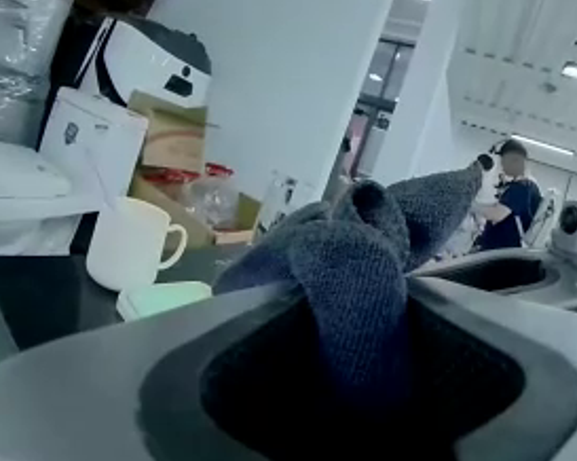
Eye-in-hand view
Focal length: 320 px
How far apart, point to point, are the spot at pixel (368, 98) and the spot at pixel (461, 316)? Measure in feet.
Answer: 19.5
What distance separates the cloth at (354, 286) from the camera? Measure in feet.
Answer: 0.3
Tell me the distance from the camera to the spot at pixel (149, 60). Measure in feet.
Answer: 3.9
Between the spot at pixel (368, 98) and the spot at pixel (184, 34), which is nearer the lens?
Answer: spot at pixel (184, 34)
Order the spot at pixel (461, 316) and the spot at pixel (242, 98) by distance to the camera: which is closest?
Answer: spot at pixel (461, 316)
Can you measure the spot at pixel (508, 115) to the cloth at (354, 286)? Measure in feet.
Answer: 16.3
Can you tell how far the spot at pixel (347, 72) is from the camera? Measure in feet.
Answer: 4.2
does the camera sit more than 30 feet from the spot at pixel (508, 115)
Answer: Nope
